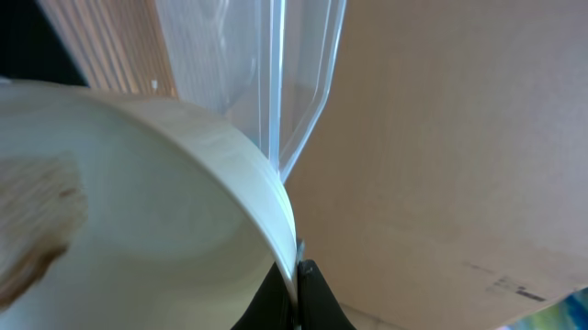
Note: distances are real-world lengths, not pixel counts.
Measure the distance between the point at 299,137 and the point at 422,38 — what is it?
286mm

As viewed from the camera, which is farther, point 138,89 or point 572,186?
point 572,186

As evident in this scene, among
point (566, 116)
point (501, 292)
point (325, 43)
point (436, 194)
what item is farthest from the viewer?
point (501, 292)

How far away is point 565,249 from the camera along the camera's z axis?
2.131ft

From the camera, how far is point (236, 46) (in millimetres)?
331

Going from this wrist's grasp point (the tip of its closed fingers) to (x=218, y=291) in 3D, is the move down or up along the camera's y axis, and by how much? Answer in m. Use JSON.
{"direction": "down", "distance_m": 0.022}

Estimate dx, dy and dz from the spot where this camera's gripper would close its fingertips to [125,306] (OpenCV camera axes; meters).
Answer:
(-0.071, 0.026, 0.030)

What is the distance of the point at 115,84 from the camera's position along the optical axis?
0.642 feet

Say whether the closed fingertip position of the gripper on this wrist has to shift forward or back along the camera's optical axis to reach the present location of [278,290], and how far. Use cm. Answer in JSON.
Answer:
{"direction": "back", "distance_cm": 2.5}

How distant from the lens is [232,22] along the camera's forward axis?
1.007ft

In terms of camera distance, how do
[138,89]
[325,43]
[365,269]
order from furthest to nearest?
1. [365,269]
2. [325,43]
3. [138,89]

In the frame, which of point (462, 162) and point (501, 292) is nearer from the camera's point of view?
point (462, 162)

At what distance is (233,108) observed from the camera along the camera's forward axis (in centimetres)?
37.2

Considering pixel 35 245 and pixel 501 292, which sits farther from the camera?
pixel 501 292

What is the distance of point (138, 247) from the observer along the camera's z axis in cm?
12.8

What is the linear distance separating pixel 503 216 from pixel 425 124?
0.29m

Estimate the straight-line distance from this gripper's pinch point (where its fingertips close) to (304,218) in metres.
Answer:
0.85

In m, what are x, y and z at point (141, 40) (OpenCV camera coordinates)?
(-0.106, -0.087, 0.205)

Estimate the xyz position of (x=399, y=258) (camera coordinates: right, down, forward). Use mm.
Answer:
(316, 283, 902)

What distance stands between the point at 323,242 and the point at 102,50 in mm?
903

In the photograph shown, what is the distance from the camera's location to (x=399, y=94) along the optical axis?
1.799 feet

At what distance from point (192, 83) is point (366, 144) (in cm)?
45.4

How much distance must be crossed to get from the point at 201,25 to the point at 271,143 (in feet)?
0.41

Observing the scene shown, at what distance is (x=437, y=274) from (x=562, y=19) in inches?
28.27

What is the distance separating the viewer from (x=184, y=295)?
13.1cm

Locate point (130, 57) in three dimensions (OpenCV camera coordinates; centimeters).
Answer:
(-11.1, -7.3, 20.0)

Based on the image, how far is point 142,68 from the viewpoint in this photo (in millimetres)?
213
